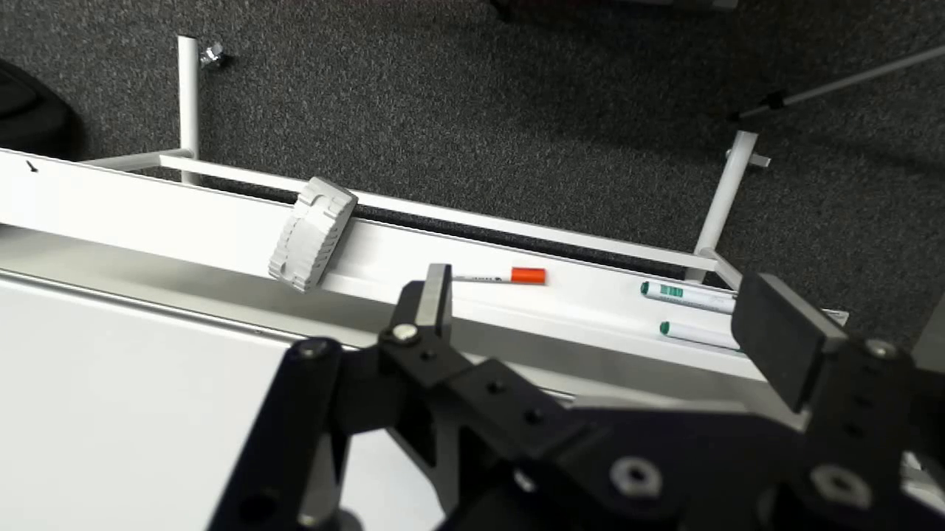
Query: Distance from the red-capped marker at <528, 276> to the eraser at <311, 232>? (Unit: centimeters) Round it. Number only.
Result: 25
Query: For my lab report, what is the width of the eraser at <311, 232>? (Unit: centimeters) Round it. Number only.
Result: 6
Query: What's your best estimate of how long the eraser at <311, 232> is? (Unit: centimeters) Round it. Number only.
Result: 13
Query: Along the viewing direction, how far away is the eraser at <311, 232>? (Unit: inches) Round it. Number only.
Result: 23
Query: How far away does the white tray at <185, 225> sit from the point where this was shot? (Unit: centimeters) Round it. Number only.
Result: 70
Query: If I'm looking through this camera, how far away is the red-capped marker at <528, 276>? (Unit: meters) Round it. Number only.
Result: 0.63
